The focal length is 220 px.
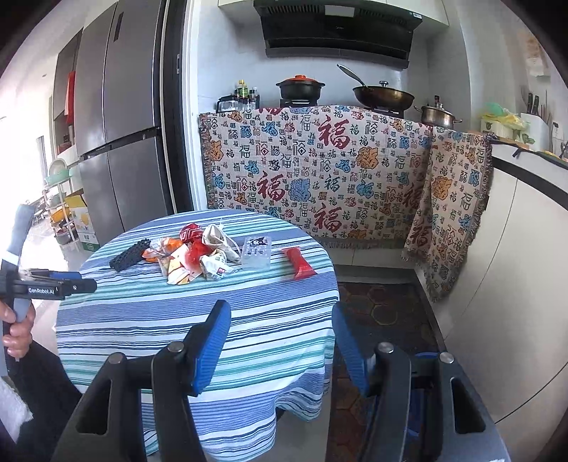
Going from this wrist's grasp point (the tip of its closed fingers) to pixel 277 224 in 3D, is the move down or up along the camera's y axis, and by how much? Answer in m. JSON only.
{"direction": "up", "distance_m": 0.095}

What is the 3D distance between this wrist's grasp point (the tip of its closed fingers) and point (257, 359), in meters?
0.18

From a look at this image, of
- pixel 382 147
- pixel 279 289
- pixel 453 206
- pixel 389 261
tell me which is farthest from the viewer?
pixel 389 261

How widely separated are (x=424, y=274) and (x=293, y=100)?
1.01 meters

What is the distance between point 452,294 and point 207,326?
2.746 ft

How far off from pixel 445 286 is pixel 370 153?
56.9 cm

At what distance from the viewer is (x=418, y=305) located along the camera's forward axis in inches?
34.25

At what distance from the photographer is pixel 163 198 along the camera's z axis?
910 millimetres

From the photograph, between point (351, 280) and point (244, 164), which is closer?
point (244, 164)

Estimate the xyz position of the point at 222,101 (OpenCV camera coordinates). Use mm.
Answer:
(-272, -664, 832)

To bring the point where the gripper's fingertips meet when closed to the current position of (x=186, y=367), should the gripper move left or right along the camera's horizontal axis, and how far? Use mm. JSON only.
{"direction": "left", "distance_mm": 36}

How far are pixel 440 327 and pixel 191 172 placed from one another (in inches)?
46.16

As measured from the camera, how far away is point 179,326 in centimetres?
30.1

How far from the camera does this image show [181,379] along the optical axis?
0.201 ft

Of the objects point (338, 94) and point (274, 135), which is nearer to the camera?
point (274, 135)

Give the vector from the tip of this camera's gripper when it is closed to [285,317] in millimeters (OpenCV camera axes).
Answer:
(6, 78, 199)

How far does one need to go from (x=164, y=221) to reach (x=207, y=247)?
34.5cm

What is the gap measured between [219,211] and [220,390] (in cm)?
57.0

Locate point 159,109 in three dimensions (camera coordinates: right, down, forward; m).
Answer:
(-0.515, -0.578, 0.695)

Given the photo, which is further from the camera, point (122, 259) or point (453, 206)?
point (453, 206)

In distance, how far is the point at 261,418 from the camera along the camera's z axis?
0.21 metres

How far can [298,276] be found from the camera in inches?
14.77

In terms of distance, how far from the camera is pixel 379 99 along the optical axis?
759mm

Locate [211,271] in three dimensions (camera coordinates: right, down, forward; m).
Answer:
(-0.122, 0.047, 0.373)

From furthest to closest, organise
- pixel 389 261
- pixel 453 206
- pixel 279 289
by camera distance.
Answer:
pixel 389 261, pixel 453 206, pixel 279 289

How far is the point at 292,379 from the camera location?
240 mm

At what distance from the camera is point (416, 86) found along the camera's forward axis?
911 millimetres
